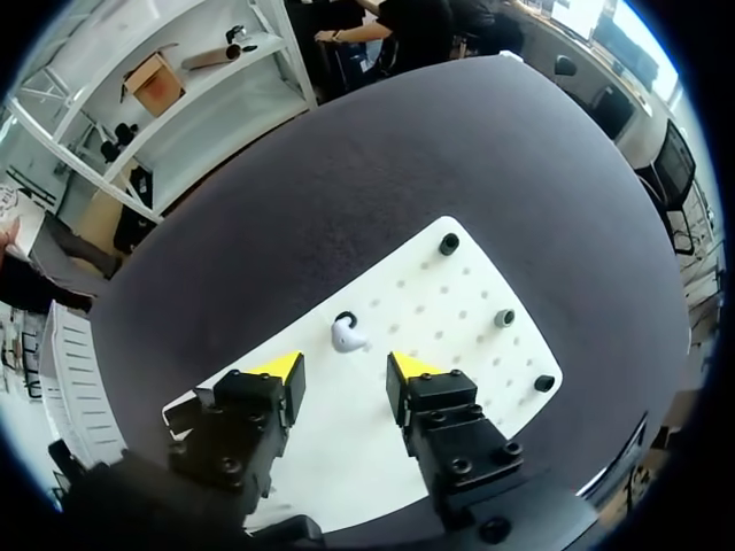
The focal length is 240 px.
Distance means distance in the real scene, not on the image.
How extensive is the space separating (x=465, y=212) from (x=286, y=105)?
1.343 meters

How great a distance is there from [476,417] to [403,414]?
29 mm

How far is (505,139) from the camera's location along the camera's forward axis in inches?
7.21

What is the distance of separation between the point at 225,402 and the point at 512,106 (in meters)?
0.369

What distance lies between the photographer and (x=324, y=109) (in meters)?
0.222

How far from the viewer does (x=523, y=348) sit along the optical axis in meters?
0.128

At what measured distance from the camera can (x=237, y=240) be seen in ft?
0.604

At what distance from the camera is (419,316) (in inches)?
5.70

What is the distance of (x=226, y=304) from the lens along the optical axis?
0.553 ft

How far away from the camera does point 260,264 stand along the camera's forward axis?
17.4cm

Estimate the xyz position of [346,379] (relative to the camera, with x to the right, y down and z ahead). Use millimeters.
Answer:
(-4, 69, 139)

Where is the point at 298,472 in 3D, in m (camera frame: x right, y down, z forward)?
(-0.038, 0.142, 0.120)

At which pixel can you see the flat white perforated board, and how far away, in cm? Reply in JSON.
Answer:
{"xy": [459, 311], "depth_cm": 14.2}

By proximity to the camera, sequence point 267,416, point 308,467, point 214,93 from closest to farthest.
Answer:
point 267,416 → point 308,467 → point 214,93

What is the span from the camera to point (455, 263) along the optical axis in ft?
0.497

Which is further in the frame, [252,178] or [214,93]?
[214,93]

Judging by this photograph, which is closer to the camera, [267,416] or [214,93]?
[267,416]

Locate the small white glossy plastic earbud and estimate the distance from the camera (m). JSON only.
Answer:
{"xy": [347, 333], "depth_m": 0.114}

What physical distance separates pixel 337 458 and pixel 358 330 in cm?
9.1
